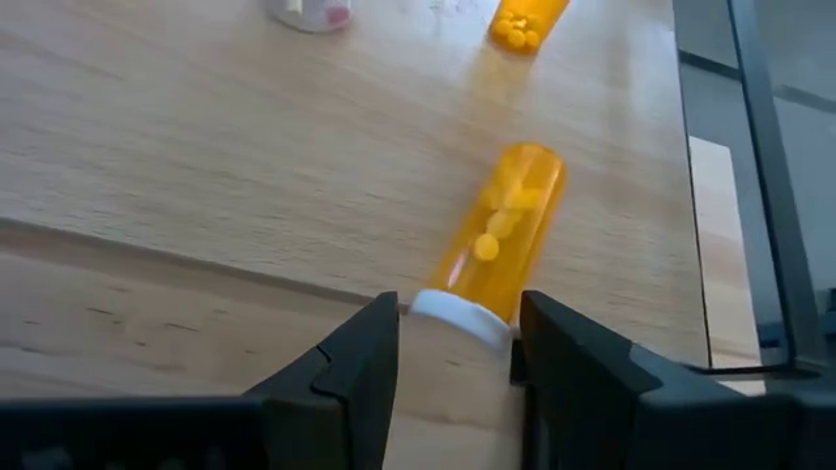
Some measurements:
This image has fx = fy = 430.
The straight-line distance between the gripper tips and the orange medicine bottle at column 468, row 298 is 0.4 in.
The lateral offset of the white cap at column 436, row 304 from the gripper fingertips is 0.3 in left.
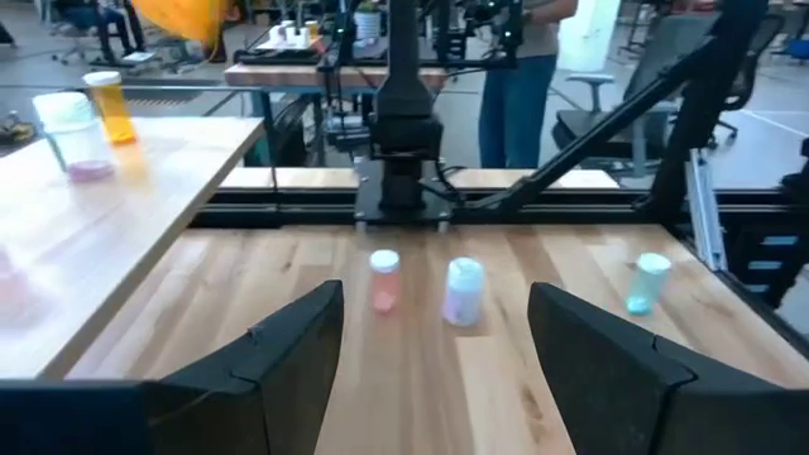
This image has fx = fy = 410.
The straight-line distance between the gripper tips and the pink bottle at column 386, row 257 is 10.9 in.
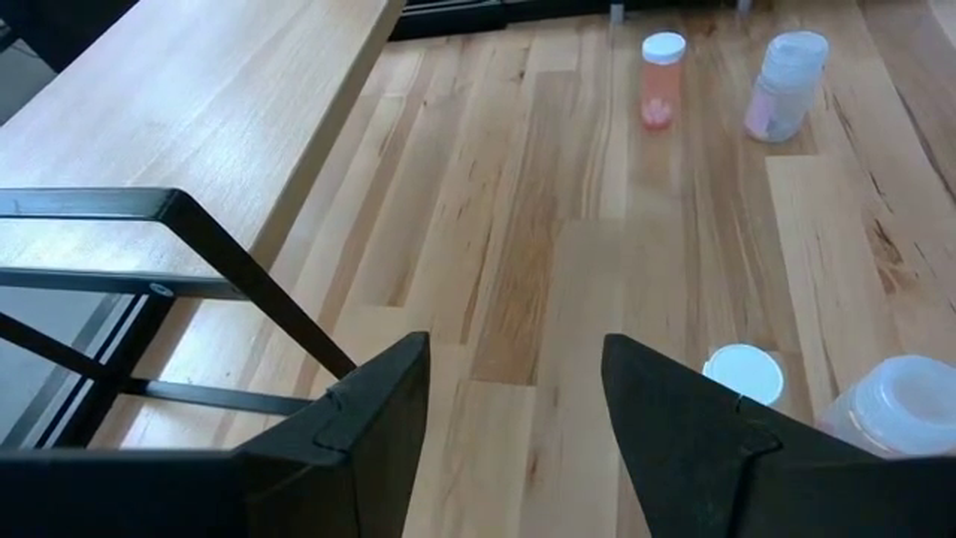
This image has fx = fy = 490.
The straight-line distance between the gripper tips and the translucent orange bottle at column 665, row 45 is 11.1 in.
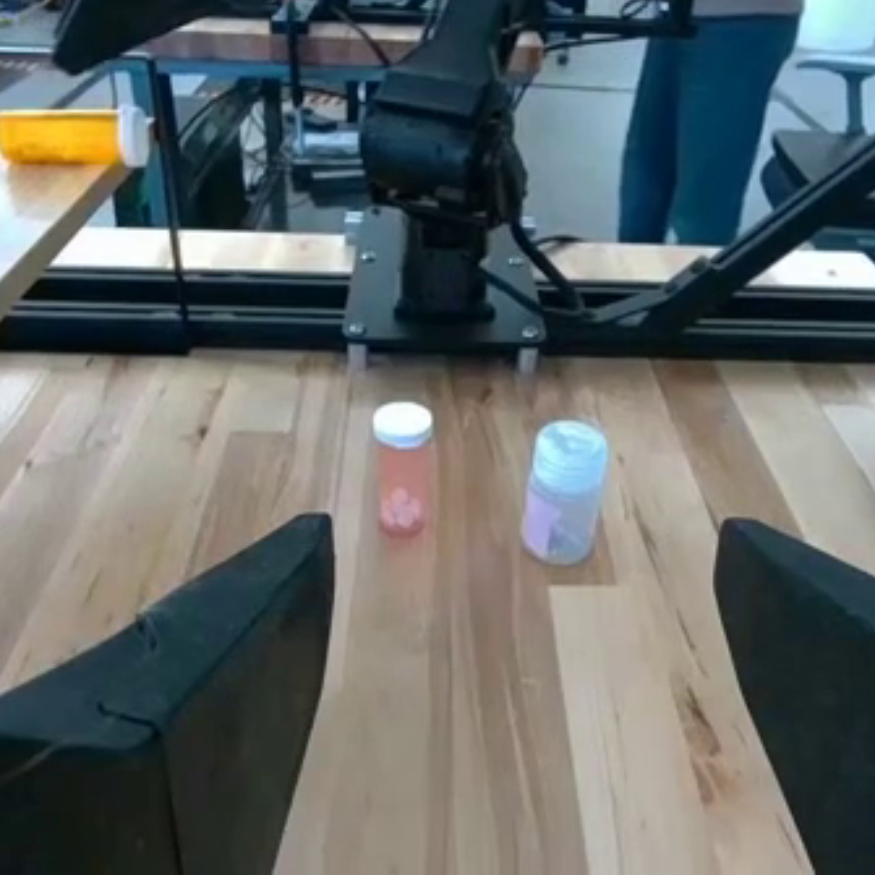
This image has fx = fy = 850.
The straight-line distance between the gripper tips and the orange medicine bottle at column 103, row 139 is 14.7 in.
